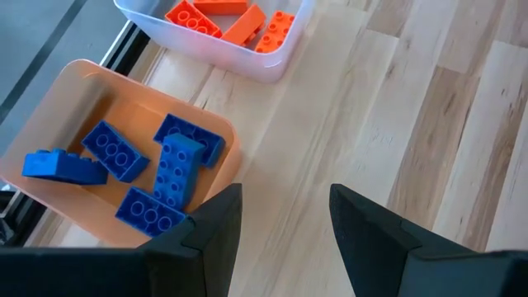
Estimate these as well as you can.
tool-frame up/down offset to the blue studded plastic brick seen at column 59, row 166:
Down: 3.5 centimeters.
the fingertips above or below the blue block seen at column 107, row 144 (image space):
Below.
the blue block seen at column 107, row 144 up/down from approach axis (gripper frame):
Down: 3.2 centimeters.
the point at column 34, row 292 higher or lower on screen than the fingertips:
Lower.
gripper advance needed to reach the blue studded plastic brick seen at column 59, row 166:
11.2 centimeters.
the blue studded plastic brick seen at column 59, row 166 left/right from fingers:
Left: 18.8 centimeters.
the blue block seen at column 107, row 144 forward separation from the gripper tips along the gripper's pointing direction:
16.1 centimeters.
